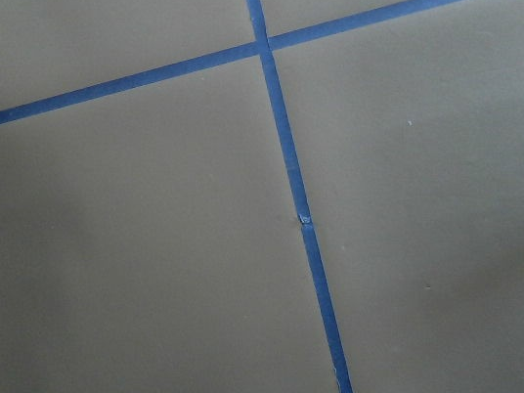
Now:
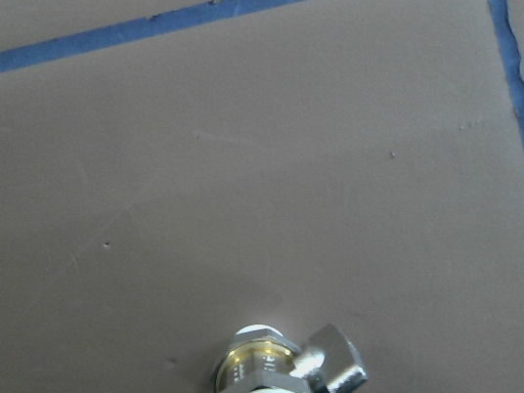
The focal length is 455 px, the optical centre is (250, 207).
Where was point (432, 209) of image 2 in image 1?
out of view
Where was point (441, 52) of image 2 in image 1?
out of view
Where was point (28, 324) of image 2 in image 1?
[497, 164]
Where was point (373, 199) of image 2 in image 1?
out of view
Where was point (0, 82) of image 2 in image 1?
[483, 1]
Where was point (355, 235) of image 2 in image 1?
out of view
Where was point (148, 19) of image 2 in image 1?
out of view
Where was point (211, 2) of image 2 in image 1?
out of view
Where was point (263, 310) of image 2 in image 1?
out of view
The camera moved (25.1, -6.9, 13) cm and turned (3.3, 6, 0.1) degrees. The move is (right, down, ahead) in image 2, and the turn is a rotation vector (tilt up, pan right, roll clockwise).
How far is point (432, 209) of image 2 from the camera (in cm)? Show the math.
Match in image 1: out of view, so can't triangulate
Depth: about 22.2 cm
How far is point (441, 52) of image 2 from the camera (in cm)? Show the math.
Match in image 1: out of view, so can't triangulate
Depth: about 22.1 cm
